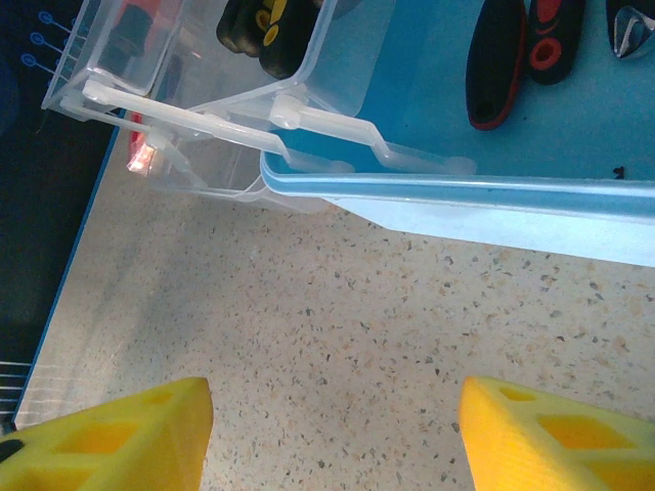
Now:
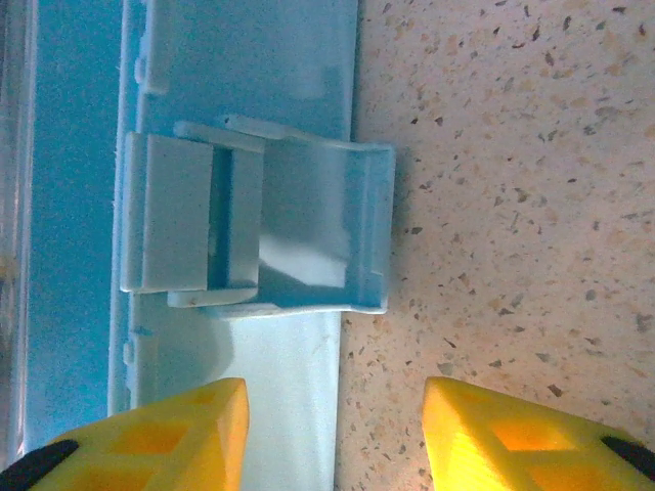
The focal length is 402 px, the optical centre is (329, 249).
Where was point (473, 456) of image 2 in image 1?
on the gripper
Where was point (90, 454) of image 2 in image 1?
on the gripper
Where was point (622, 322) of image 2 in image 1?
out of view
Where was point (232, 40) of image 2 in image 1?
out of view
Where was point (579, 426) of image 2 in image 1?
on the gripper
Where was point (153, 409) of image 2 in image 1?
on the gripper
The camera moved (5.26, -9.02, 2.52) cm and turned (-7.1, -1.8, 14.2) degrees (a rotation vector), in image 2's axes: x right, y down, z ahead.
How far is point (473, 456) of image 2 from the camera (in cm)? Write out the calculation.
Same point in image 1: it moves with the camera, so can't triangulate
Depth by eye ≈ 6.3 cm
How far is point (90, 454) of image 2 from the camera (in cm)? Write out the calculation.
Same point in image 1: it moves with the camera, so can't triangulate
Depth by eye ≈ 6.0 cm
